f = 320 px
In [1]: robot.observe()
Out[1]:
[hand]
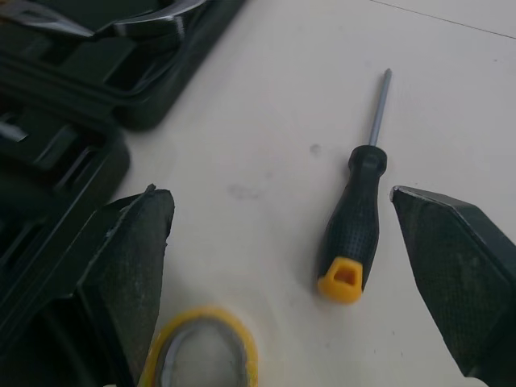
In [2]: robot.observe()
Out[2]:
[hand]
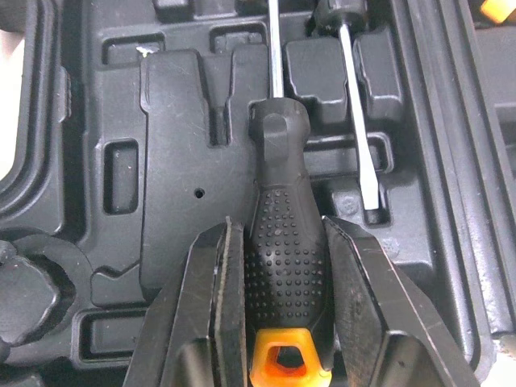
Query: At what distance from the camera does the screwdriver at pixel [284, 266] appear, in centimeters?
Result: 8.0 cm
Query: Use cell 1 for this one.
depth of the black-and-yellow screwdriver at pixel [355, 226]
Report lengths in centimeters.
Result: 15.4 cm
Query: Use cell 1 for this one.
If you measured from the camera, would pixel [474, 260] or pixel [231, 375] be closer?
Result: pixel [474, 260]
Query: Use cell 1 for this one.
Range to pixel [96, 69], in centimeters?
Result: 18.8 cm
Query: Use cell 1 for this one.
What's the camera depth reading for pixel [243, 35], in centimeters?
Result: 25.6 cm
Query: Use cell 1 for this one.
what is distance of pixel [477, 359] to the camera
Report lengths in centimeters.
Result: 6.3 cm
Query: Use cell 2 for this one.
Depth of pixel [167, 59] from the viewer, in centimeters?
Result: 11.7 cm
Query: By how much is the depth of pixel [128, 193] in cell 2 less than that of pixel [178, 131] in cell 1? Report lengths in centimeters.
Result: 8.5 cm
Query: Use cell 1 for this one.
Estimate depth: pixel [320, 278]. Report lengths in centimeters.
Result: 15.2 cm
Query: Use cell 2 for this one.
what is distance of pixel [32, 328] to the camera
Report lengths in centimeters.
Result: 10.8 cm
